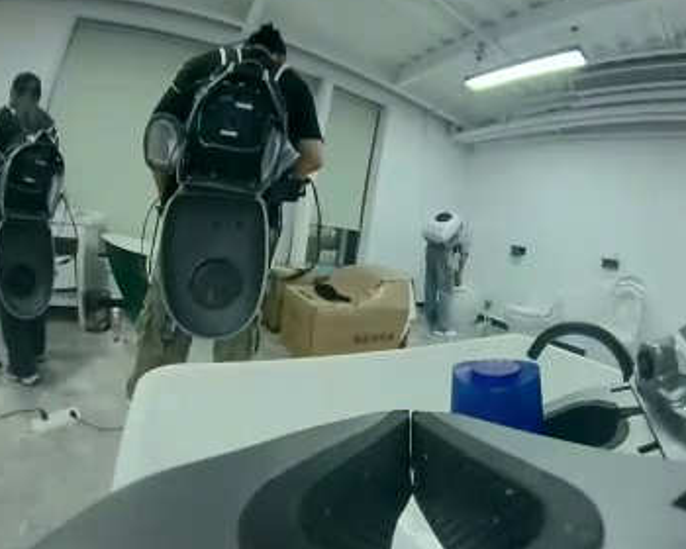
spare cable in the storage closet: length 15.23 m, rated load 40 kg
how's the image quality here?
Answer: Soft, with a greenish tint and wide-angle distortion
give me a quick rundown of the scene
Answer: It's a white-walled room with a few people standing around, two of them wearing dark backpack rigs with their backs to the camera. There's a big brown box on the floor and toilet fixtures along the far right wall. In the foreground, dark gripper jaws sit in front of a white surface with a blue object on it.
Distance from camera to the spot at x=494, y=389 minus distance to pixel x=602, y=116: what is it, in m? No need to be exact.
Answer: -2.0 m
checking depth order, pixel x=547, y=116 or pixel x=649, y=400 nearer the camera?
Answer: Pixel x=649, y=400
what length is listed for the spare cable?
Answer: 15.23 m
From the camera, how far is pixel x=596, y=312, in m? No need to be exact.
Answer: 2.5 m
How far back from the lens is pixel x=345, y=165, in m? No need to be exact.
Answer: 3.6 m
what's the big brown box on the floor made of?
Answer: Looks like cardboard
